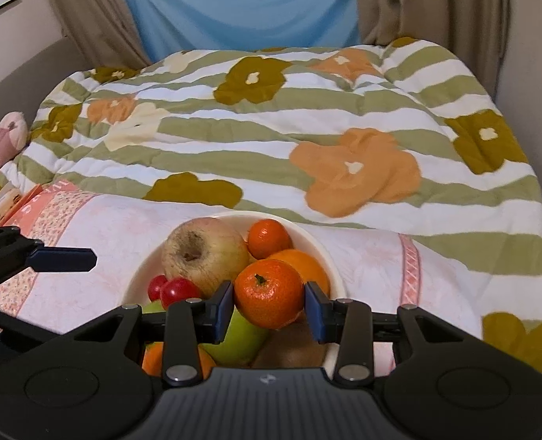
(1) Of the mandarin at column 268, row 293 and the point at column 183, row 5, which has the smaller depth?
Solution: the mandarin at column 268, row 293
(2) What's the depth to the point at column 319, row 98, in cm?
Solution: 69.2 centimeters
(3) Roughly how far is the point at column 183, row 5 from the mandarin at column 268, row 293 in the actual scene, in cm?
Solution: 156.2 centimeters
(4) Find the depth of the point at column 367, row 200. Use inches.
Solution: 21.2 inches
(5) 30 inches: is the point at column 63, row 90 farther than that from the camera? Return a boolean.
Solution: true
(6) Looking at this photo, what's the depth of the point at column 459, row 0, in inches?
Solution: 27.2 inches
